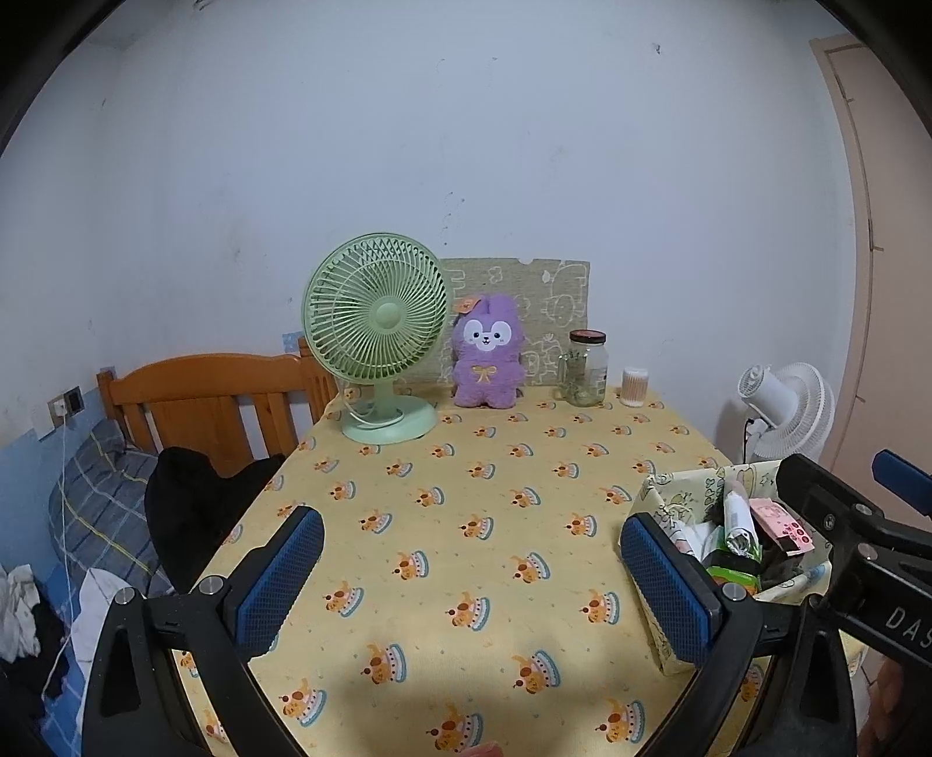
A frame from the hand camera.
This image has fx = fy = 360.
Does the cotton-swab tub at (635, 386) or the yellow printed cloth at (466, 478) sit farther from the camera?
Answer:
the cotton-swab tub
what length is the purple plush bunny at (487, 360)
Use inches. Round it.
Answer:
approx. 9in
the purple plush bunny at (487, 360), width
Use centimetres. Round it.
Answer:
approx. 13cm
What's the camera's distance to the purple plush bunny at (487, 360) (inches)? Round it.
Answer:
approx. 26in
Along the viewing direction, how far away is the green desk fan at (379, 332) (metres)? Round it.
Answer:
approx. 0.46m
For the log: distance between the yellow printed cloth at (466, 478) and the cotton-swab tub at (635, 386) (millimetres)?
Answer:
approx. 411mm
